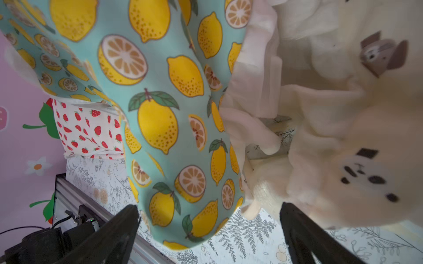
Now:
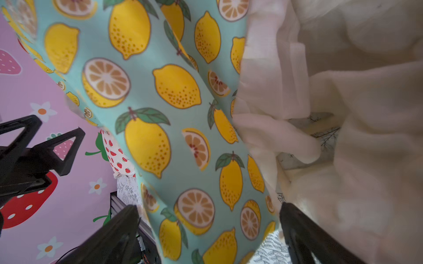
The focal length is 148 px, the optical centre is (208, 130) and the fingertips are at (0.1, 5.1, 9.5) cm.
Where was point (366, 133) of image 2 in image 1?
[312, 135]
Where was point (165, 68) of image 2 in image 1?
[178, 58]
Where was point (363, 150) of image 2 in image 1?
[308, 147]
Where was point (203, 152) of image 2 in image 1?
[202, 136]
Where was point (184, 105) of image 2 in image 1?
[190, 94]
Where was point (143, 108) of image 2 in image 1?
[158, 91]
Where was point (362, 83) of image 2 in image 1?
[315, 99]
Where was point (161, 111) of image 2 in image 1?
[173, 96]
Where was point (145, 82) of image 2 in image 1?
[160, 67]
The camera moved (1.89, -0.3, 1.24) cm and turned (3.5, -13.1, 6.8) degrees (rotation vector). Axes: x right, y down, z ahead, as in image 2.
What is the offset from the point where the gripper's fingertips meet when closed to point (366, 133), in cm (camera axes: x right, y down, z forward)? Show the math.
In image 1: (312, 135)
Lens distortion: small
Without the rotation = (312, 135) rotated by (-3.5, 13.1, -6.8) degrees = (374, 129)
Parallax in x = 374 - 366 = 8 px, too small to triangulate
Depth by eye: about 9.4 cm
Right of the camera = (x - centre x) * depth / focal length = (366 - 208) * 9.4 / 148 = 10.0 cm
Down from the camera = (y - centre y) * depth / focal length = (133 - 130) * 9.4 / 148 = 0.2 cm
From the fingertips = (right, down, depth) - fingertips = (10.0, 0.2, 9.4) - (0.1, 5.1, 9.5) = (9.9, -4.9, -0.1) cm
Between the fingers? no
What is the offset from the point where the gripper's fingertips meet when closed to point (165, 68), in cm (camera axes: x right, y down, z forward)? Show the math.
In image 1: (178, 58)
Lens distortion: small
Without the rotation = (178, 58) rotated by (-3.5, 13.1, -6.8) degrees = (205, 72)
Parallax in x = 205 - 165 = 40 px
Pixels from centre = 205 - 208 = -3 px
Depth = (focal length * move right - pixels from centre * move ahead) / parallax = (148 * 1.89 - (-3) * 1.24) / 40 = (279.72 - (-3.72)) / 40 = 283.44 / 40 = 7.1 cm
Right of the camera: about -2.1 cm
Down from the camera: about -2.8 cm
From the fingertips = (right, down, depth) - fingertips = (-2.1, -2.8, 7.1) - (0.1, 5.1, 9.5) = (-2.2, -7.9, -2.4) cm
Between the fingers? no
